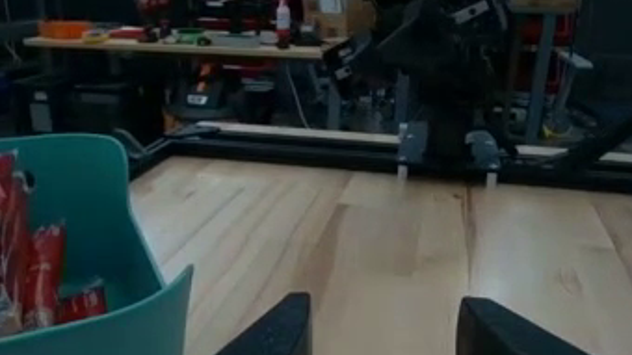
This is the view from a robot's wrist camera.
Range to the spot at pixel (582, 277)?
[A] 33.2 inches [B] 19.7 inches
[B] 19.7 inches
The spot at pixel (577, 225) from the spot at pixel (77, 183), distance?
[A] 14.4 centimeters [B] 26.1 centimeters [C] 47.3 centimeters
[C] 47.3 centimeters
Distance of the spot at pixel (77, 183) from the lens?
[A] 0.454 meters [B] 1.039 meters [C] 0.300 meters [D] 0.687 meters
[A] 0.454 meters
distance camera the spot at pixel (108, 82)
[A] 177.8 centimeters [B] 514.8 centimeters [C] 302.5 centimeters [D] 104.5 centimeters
[C] 302.5 centimeters
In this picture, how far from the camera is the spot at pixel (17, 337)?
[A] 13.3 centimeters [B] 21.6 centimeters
[B] 21.6 centimeters
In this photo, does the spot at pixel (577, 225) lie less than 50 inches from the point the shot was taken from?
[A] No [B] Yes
[B] Yes
